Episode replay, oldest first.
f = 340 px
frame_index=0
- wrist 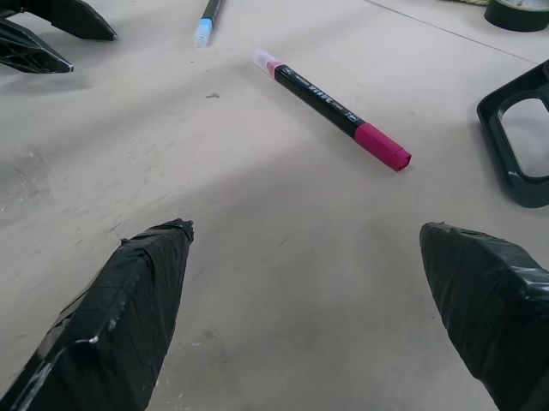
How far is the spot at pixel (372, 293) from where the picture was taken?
12.9 cm
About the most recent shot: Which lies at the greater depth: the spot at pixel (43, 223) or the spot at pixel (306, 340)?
the spot at pixel (43, 223)
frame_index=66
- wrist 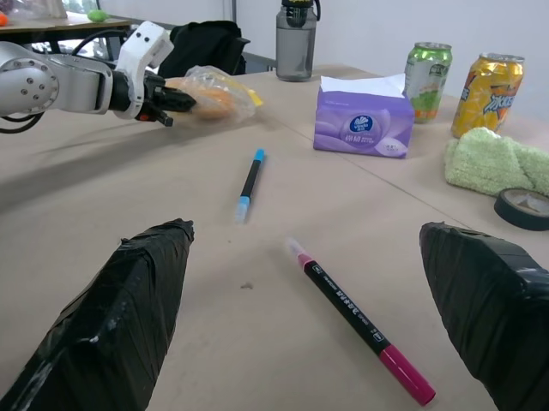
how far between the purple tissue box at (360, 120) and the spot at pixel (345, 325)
26.2 cm
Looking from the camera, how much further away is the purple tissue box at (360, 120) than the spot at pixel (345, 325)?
18.2 cm
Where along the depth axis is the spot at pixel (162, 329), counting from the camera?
7.7 cm
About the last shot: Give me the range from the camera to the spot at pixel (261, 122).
51.5 cm
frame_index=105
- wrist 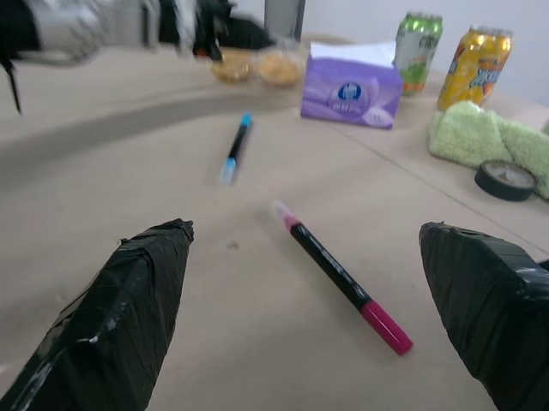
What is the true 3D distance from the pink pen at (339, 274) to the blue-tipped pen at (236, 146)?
17.8 cm
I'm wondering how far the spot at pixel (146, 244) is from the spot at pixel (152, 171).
25.4 cm
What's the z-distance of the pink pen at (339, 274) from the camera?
22.2 cm
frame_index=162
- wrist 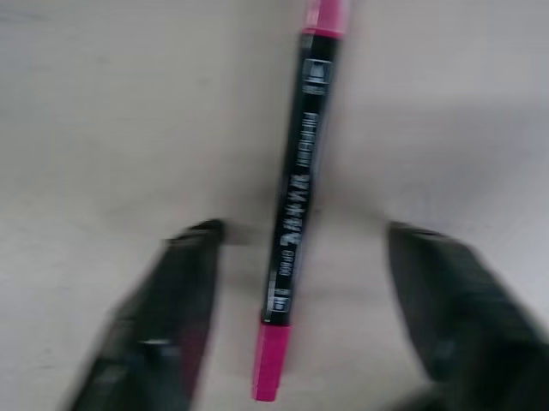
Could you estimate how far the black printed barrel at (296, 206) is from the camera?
9.0 cm
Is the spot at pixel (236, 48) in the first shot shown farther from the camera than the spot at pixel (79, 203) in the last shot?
yes
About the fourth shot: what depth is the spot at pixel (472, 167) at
9.3 cm
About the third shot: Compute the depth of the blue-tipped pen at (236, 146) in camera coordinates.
34.2 cm
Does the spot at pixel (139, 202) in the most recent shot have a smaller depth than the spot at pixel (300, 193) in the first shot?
yes
